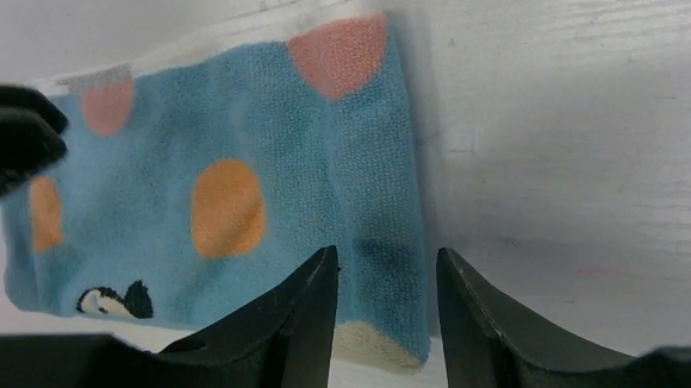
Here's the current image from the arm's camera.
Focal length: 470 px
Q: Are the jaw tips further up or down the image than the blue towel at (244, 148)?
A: The jaw tips are further down in the image.
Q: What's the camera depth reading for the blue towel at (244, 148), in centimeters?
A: Measured from the camera, the blue towel is 18.3 cm away.
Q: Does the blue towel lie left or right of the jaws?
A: Relative to my fingers, the blue towel is on my left.
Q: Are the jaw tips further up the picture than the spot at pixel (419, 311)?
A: Yes.
